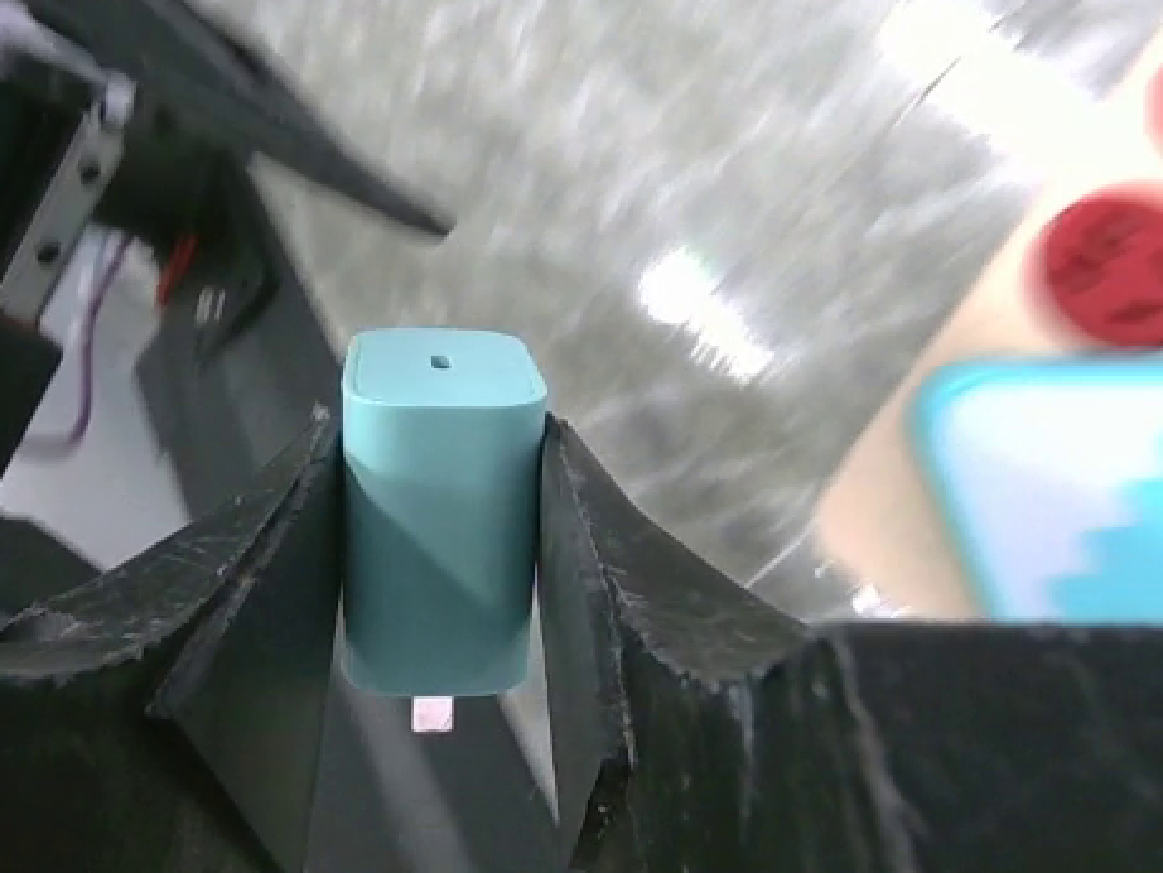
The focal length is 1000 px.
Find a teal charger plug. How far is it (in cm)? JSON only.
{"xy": [442, 402], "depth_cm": 12.6}
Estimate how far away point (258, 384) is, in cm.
47.0
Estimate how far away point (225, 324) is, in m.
0.491
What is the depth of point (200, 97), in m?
0.165
